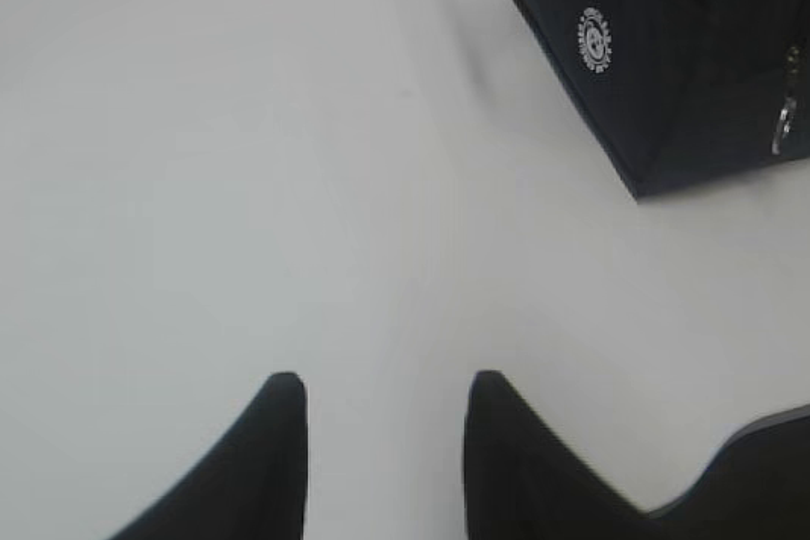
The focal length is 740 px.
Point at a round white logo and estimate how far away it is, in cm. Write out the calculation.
Location: (593, 37)
Edges: (591, 7), (596, 73)
Size in pixels = √((596 − 591)² + (73 − 7)²) = 66 px
Real size ≈ 3.6 cm
Distance = focal length × real size / size in pixels = 740 × 3.6 / 66 = 40.4 cm
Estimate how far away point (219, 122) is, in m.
0.52
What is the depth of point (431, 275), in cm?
41.5
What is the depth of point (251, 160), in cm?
49.2
